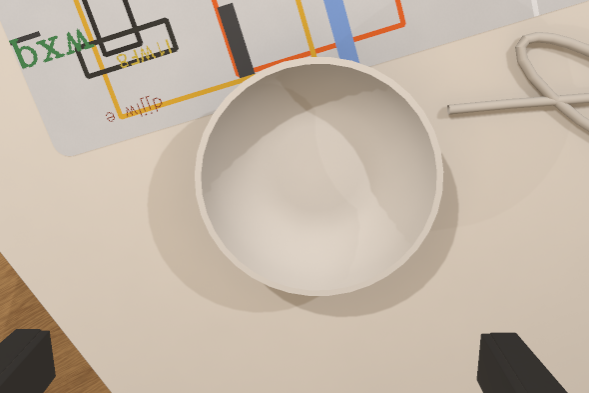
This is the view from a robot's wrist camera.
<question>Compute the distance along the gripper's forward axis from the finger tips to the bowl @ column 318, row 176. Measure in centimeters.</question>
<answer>13.5 centimeters.</answer>
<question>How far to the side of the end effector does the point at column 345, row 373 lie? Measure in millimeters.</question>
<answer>That's 33 millimeters right.</answer>
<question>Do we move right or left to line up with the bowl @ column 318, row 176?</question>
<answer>Right, as far as I can tell.</answer>
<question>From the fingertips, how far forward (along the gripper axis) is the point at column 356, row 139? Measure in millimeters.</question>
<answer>About 135 millimeters, forward only.</answer>
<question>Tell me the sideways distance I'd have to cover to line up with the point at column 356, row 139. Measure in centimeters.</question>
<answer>3.5 centimeters right, approximately.</answer>
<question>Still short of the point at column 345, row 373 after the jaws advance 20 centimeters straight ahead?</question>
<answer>No.</answer>
